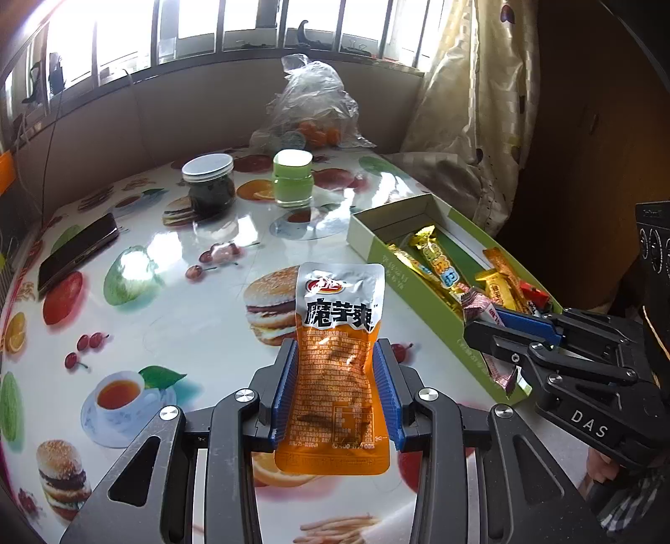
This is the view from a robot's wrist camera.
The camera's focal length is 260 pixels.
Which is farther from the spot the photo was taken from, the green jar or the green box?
The green jar.
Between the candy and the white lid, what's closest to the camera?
The candy.
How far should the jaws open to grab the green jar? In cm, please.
5.1 centimeters.
